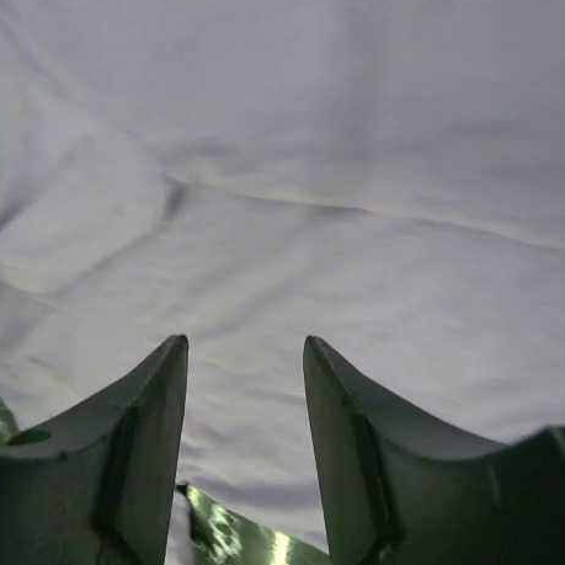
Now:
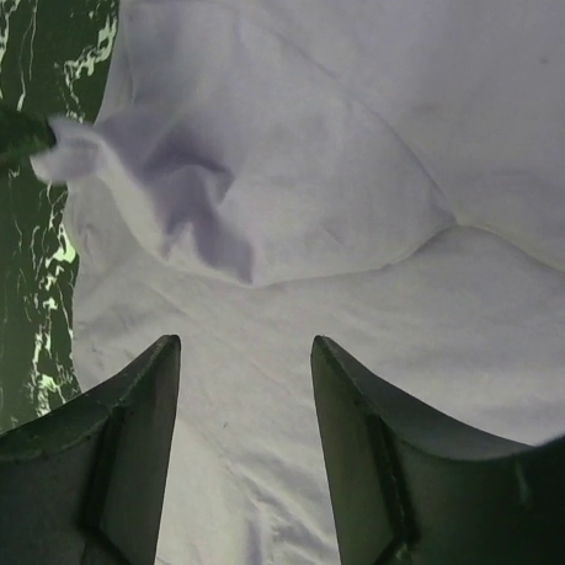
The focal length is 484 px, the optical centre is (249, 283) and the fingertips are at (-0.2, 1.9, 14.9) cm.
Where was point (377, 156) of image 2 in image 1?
[126, 153]
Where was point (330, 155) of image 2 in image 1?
[100, 160]
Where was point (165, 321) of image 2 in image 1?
[47, 321]
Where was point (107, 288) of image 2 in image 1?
out of view
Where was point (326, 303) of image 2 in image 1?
[140, 266]
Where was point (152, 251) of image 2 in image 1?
[19, 270]
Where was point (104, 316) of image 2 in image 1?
[3, 334]
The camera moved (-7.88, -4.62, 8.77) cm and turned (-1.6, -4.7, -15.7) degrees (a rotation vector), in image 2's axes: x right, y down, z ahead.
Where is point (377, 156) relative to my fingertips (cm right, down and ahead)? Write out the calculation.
Same point in image 1: (126, 153)
Lens distortion: small
Without the rotation = (126, 153) rotated by (1.6, 4.7, 15.7) degrees = (207, 117)
Parallax in x = 207 - 377 = -170 px
Pixels from centre = 207 - 249 = -42 px
Depth = (focal length · move right - pixels from centre · move ahead) / parallax = (484 · (-7.88) - (-42) · 8.77) / (-170) = (-3813.92 - (-368.34)) / (-170) = -3445.58 / (-170) = 20.3 cm
Right of the camera = (x - centre x) · depth / focal length = (377 - 249) · 20.3 / 484 = 5.4 cm
Down from the camera = (y - centre y) · depth / focal length = (156 - 283) · 20.3 / 484 = -5.3 cm
Offset = (right, down, depth) - fingertips = (5.4, -5.3, 20.3) - (-0.2, 1.9, 14.9) = (5.6, -7.2, 5.4) cm
Would the fingertips close on that exact spot? no
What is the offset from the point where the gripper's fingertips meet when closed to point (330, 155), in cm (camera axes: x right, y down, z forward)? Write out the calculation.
Same point in image 1: (100, 160)
Lens distortion: small
Without the rotation = (100, 160) rotated by (1.6, 4.7, 15.7) degrees = (181, 118)
Parallax in x = 181 - 330 = -149 px
Pixels from centre = 181 - 249 = -68 px
Depth = (focal length · move right - pixels from centre · move ahead) / parallax = (484 · (-7.88) - (-68) · 8.77) / (-149) = (-3813.92 - (-596.36)) / (-149) = -3217.56 / (-149) = 21.6 cm
Right of the camera = (x - centre x) · depth / focal length = (330 - 249) · 21.6 / 484 = 3.6 cm
Down from the camera = (y - centre y) · depth / focal length = (155 - 283) · 21.6 / 484 = -5.7 cm
Offset = (right, down, depth) - fingertips = (3.6, -5.7, 21.6) - (-0.2, 1.9, 14.9) = (3.8, -7.6, 6.7) cm
Would the fingertips close on that exact spot? no
